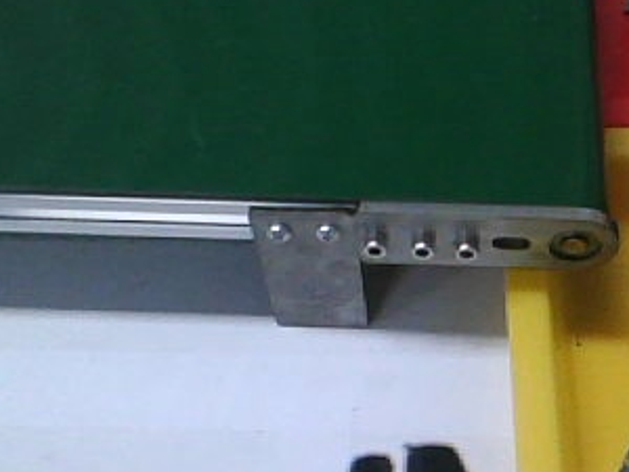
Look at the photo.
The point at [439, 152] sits 0.33 m from the camera.
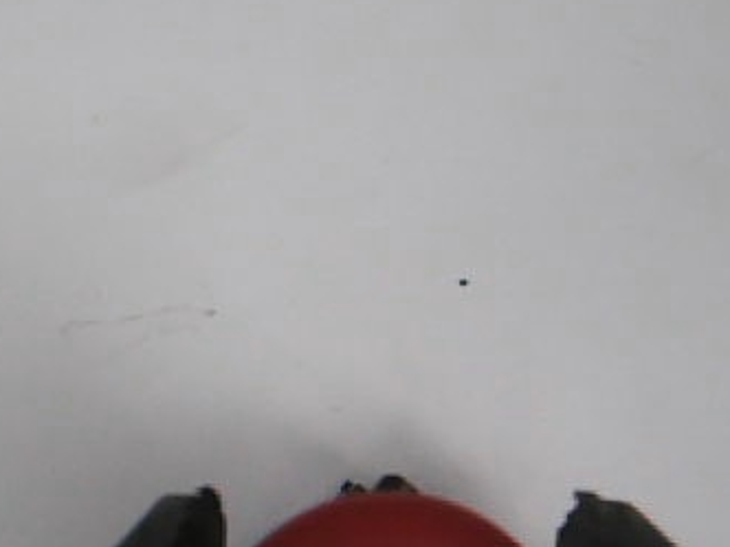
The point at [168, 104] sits 0.19 m from the camera.
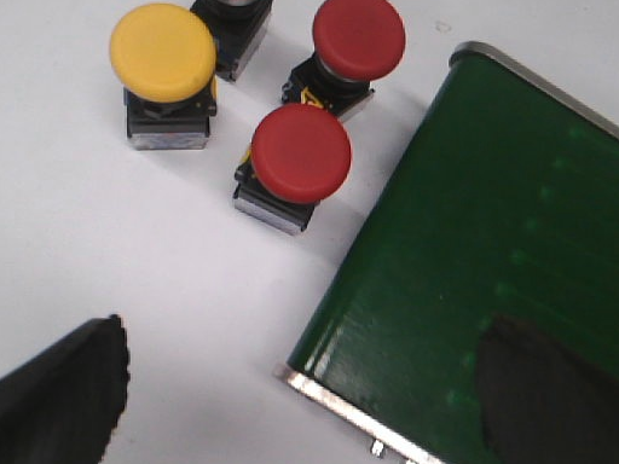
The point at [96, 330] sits 0.11 m from the camera.
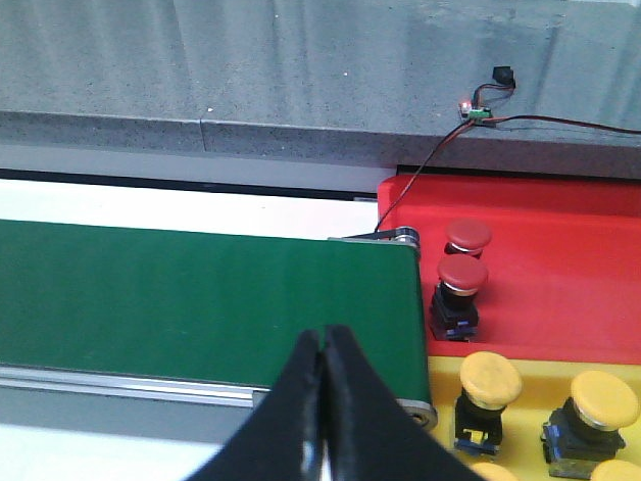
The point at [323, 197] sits 0.61 m from the camera.
